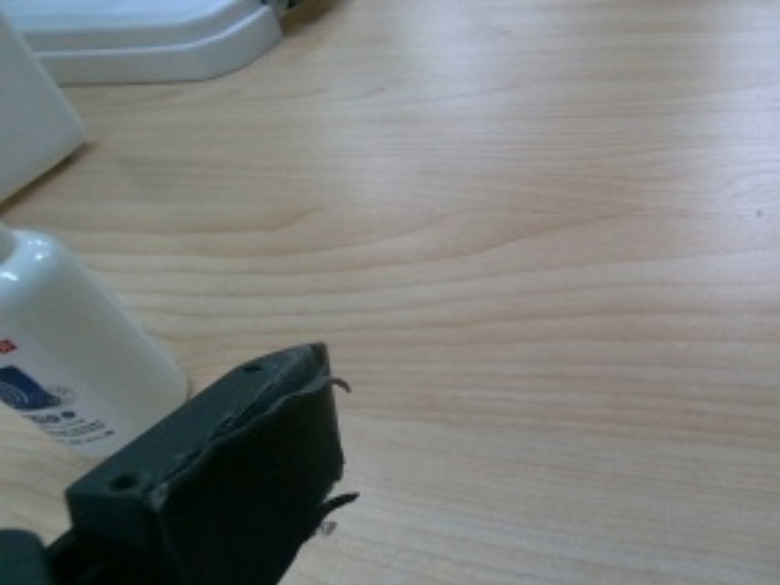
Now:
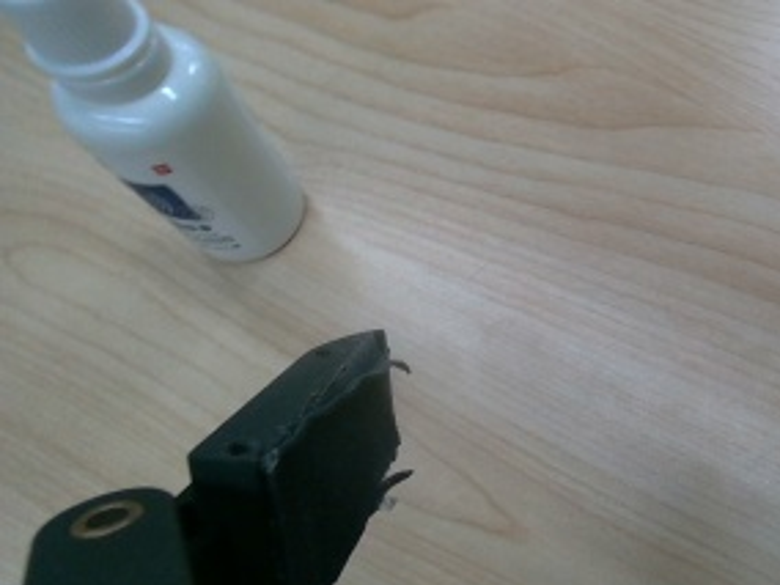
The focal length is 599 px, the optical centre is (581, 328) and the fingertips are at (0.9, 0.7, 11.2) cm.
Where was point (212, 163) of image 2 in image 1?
[64, 337]
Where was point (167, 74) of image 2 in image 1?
[6, 259]
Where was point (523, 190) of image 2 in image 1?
[404, 319]
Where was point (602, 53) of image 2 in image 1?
[462, 203]
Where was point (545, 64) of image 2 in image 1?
[412, 223]
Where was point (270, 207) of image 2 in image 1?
[141, 383]
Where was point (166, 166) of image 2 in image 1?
[8, 342]
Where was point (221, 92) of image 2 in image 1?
[70, 271]
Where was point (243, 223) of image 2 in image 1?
[112, 404]
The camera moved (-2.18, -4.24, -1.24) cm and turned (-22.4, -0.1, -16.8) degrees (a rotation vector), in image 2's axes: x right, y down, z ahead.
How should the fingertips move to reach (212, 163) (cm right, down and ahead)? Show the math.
Same point in image 1: (64, 337)
Lens distortion: small
Corrected for the turn = (64, 337) rotated by (22.4, 0.1, 16.8) degrees = (57, -82)
Parallax in y = -82 - 163 = -245 px
Pixels from centre = -82 - 328 = -410 px
Depth = (focal length * move down - pixels from centre * move ahead) / parallax = (599 * (-4.24) - (-410) * (-1.24)) / (-245) = (-2539.76 - 508.4) / (-245) = -3048.16 / (-245) = 12.4 cm
Right of the camera = (x - centre x) * depth / focal length = (212 - 581) * 12.4 / 599 = -7.6 cm
Down from the camera = (y - centre y) * depth / focal length = (163 - 328) * 12.4 / 599 = -3.4 cm
From the fingertips = (right, down, depth) - fingertips = (-7.6, -3.4, 12.4) - (0.9, 0.7, 11.2) = (-8.5, -4.1, 1.2) cm
If I closed now, would that point be between the fingertips? no
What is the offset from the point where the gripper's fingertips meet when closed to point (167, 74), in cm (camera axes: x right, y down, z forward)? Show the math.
Same point in image 1: (6, 259)
Lens distortion: small
Corrected for the turn = (6, 259) rotated by (22.4, 0.1, 16.8) degrees = (-18, -212)
Parallax in y = -212 - 74 = -286 px
Pixels from centre = -212 - 328 = -540 px
Depth = (focal length * move down - pixels from centre * move ahead) / parallax = (599 * (-4.24) - (-540) * (-1.24)) / (-286) = (-2539.76 - 669.6) / (-286) = -3209.36 / (-286) = 11.2 cm
Right of the camera = (x - centre x) * depth / focal length = (167 - 581) * 11.2 / 599 = -7.7 cm
Down from the camera = (y - centre y) * depth / focal length = (74 - 328) * 11.2 / 599 = -4.7 cm
From the fingertips = (right, down, depth) - fingertips = (-7.7, -4.7, 11.2) - (0.9, 0.7, 11.2) = (-8.6, -5.4, 0.0) cm
If I closed now, would that point be between the fingertips? no
